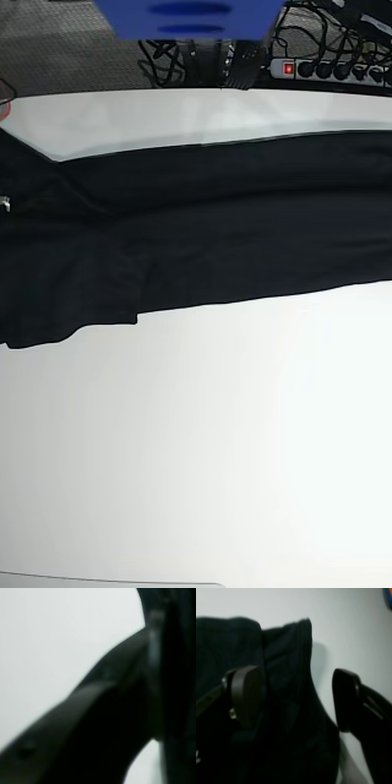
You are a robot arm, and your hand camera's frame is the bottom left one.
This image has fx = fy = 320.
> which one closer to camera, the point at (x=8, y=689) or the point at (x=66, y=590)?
the point at (x=66, y=590)
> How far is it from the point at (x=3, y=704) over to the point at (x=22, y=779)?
18.6 cm
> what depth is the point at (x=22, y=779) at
6.2 cm
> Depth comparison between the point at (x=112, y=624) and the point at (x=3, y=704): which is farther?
the point at (x=3, y=704)
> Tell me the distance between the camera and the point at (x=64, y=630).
20.6 cm
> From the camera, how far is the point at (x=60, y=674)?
20.9 cm
